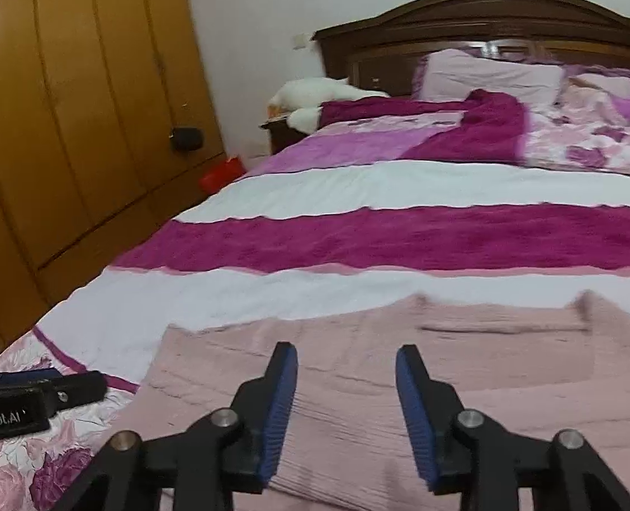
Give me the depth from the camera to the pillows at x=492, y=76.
1235 millimeters
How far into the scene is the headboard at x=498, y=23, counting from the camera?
1226 millimeters
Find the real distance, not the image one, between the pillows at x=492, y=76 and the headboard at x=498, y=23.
366 millimeters
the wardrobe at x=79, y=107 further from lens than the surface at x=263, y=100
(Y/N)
N
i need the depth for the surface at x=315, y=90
1661 millimeters
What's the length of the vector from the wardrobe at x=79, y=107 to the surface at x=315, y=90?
1282 millimeters
